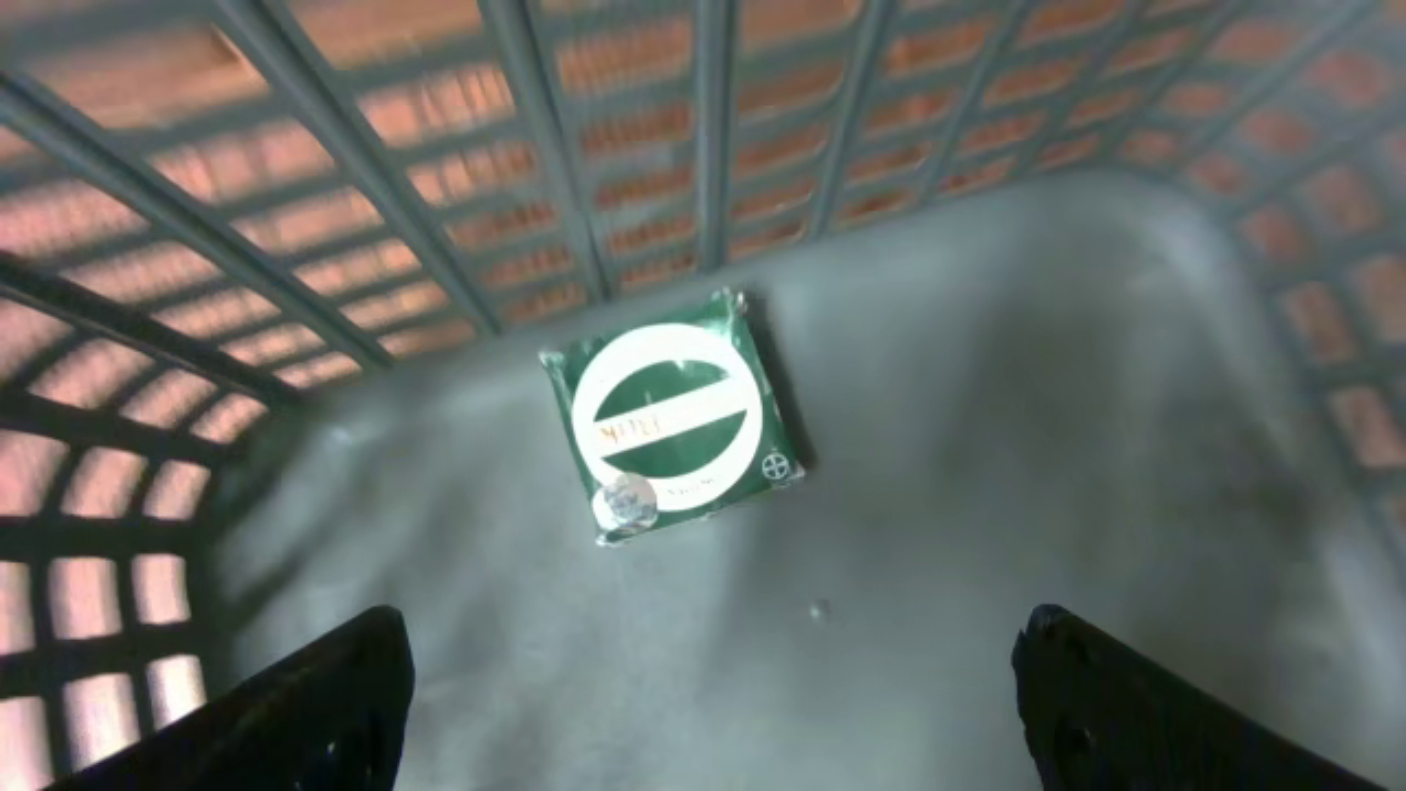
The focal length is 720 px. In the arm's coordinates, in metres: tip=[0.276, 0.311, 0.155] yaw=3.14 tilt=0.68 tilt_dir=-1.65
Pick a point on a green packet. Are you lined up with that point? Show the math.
Green packet: pixel (675, 431)
Where the gripper would land if it went straight down: (676, 594)
Offset right in the image ≈ -0.001 m
Offset up in the image ≈ 0.048 m
Image right, in the arm's axes = (cos(yaw), sin(yaw)) = (cos(3.14), sin(3.14)) = (-1.000, 0.002)
Image up, in the arm's axes = (-sin(yaw), cos(yaw)) = (-0.002, -1.000)
Move = offset right · image right + offset up · image up = -0.001 · (-1.000, 0.002) + 0.048 · (-0.002, -1.000) = (0.001, -0.048) m
Target = tip + move = (0.276, 0.311) + (0.001, -0.048) = (0.277, 0.263) m
Distance to move = √(0.001² + (-0.048)²) = 0.048 m
Lined up (within 0.02 m)? 0.048 ≥ 0.02, so no
